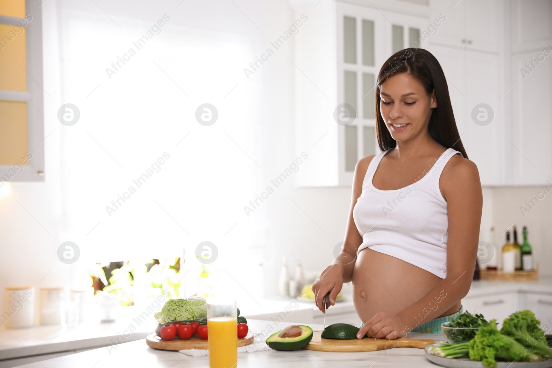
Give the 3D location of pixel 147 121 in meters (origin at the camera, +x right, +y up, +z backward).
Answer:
(-0.67, 0.32, -2.74)

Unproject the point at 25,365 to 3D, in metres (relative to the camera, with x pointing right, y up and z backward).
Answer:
(-0.58, -0.42, -1.22)

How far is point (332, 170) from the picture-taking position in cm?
302

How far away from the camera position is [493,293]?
10.8 ft

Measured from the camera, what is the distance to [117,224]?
2.62 metres

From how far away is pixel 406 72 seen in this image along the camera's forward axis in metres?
1.47

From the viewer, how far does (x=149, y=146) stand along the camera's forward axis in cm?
274

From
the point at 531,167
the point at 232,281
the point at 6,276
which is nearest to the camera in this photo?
the point at 6,276

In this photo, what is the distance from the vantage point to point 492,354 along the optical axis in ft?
3.26

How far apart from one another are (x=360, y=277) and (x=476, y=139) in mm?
2436

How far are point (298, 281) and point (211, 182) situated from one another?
747 millimetres

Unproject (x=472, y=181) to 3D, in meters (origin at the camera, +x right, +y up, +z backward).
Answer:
(0.51, 0.01, -1.36)

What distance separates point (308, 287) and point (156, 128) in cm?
119

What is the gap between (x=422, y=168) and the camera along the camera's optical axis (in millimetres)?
1485

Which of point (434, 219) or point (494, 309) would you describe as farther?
point (494, 309)

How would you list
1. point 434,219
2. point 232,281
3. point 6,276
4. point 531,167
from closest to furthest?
point 434,219, point 6,276, point 232,281, point 531,167

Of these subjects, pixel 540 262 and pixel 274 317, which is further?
pixel 540 262

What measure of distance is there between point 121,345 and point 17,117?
1.29m

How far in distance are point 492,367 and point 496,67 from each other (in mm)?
3193

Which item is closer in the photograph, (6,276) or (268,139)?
(6,276)

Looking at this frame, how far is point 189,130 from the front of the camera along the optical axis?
9.42 feet

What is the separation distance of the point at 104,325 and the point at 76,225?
0.51m

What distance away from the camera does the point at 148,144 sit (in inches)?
108
